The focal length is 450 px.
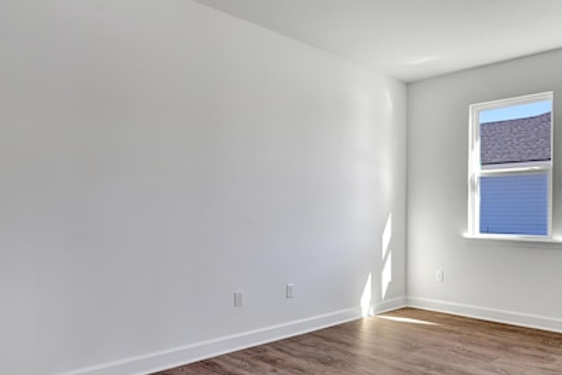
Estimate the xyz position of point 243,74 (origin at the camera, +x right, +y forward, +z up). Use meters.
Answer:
(-0.28, 3.88, 0.90)

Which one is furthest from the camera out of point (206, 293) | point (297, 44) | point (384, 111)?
point (384, 111)

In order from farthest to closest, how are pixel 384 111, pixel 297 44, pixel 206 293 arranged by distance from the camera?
1. pixel 384 111
2. pixel 297 44
3. pixel 206 293

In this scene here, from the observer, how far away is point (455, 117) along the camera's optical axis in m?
4.85

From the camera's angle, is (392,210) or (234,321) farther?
(392,210)

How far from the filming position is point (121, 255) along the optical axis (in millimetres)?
3156

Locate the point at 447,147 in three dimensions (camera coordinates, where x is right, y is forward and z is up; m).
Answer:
(1.86, 4.92, 0.44)

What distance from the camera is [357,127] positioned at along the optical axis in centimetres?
476

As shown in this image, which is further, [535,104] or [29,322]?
[535,104]

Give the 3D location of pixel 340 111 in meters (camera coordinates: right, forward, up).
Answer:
(0.61, 4.60, 0.75)

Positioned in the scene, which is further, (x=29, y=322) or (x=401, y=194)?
(x=401, y=194)

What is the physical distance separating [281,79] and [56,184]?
203cm

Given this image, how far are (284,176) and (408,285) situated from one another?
7.34ft

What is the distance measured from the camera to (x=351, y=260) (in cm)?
458

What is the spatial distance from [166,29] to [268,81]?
926mm

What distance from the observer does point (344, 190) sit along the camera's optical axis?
457cm

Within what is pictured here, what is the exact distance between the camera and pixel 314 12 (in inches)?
142

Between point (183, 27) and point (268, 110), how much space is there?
0.90 metres

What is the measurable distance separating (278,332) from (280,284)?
426mm

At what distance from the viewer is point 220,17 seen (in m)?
3.76

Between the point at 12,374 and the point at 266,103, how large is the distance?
2.61 meters

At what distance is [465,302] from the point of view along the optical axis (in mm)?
4591

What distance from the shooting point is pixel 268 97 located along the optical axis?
13.2 ft
